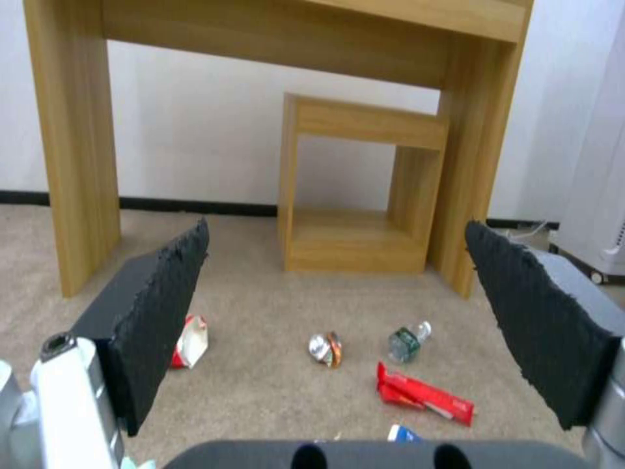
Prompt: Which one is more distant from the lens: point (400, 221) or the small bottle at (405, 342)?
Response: point (400, 221)

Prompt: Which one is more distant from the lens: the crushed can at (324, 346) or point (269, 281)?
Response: point (269, 281)

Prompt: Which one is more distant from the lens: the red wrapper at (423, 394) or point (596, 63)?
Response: point (596, 63)

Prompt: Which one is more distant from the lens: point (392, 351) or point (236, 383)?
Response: point (392, 351)

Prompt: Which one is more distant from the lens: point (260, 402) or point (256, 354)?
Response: point (256, 354)

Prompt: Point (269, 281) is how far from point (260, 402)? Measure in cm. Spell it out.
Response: forty-three centimetres

